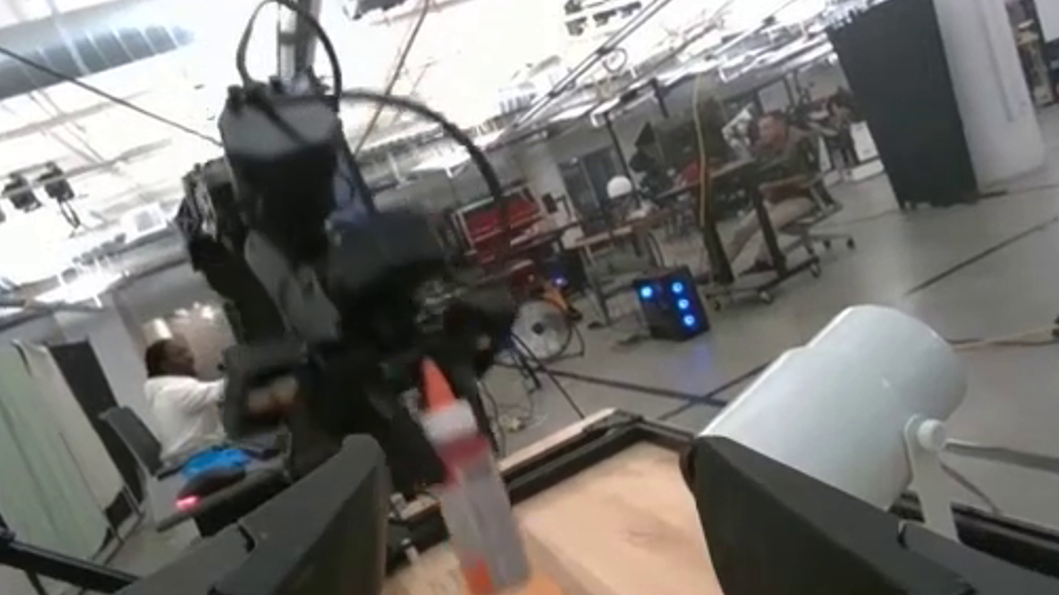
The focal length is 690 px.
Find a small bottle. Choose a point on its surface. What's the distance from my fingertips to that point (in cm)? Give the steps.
Where the fingertips would meet: pixel (545, 461), depth: about 10.9 cm
Small bottle: pixel (484, 536), depth: about 34.1 cm
Forward = object depth - fingertip depth = 34.1 - 10.9 = 23.2 cm
Right of the fingertips: about -0.8 cm
Down from the fingertips: about 7.7 cm
Straight-line distance = sqrt(forward^2 + right^2 + down^2) = sqrt(23.2^2 + (-0.8)^2 + 7.7^2) = 24.5 cm
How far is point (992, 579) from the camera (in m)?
0.06
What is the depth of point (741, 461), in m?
0.09
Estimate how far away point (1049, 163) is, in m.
4.59
